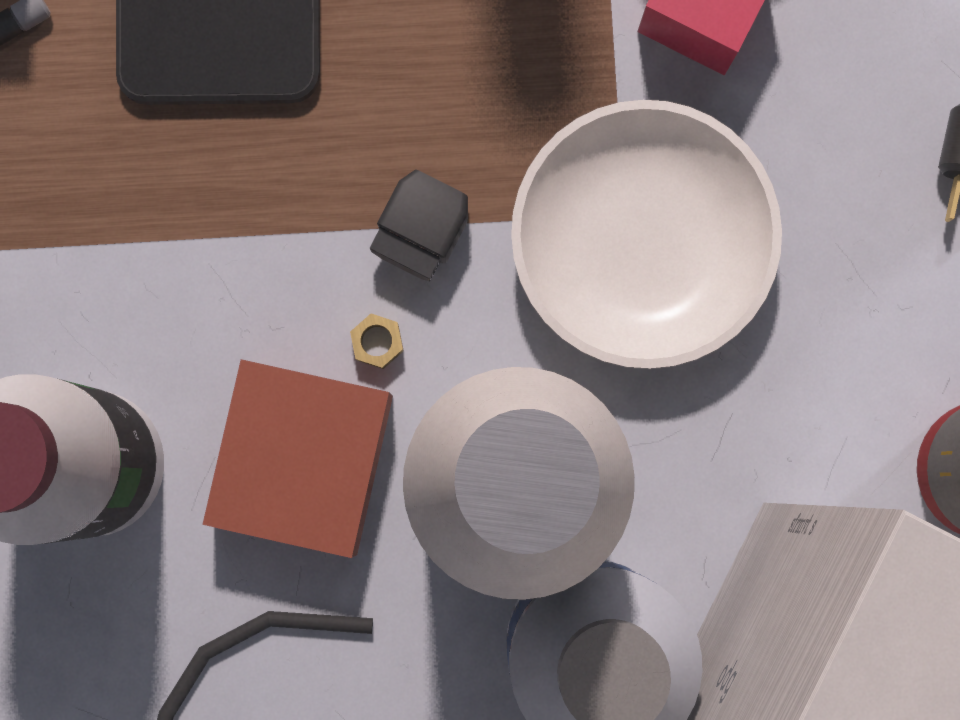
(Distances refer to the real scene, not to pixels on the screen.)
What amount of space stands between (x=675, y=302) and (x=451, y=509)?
0.636 feet

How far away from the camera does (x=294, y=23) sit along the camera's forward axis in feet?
1.98

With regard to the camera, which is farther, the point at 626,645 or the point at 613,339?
the point at 613,339

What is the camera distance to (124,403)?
0.58 meters

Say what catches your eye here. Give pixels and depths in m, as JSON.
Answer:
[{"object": "block", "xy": [298, 459], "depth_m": 0.577}, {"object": "bowl", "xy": [646, 234], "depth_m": 0.603}]

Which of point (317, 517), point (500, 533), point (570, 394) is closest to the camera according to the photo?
point (500, 533)

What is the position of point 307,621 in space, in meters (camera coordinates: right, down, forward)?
(-0.057, 0.086, 0.593)

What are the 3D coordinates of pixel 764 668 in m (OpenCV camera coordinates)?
(0.073, 0.079, 0.460)

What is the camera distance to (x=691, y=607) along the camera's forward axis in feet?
1.96

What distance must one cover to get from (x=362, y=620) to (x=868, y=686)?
0.770ft

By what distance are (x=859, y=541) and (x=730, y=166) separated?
0.20 m

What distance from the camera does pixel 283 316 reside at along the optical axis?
60.6 centimetres

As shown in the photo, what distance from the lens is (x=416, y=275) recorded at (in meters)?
0.60

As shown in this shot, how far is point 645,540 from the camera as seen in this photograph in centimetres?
60.0

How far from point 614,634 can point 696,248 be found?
0.552 ft

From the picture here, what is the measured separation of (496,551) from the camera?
0.43m

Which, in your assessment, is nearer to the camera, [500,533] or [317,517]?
[500,533]

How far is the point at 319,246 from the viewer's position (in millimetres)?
607
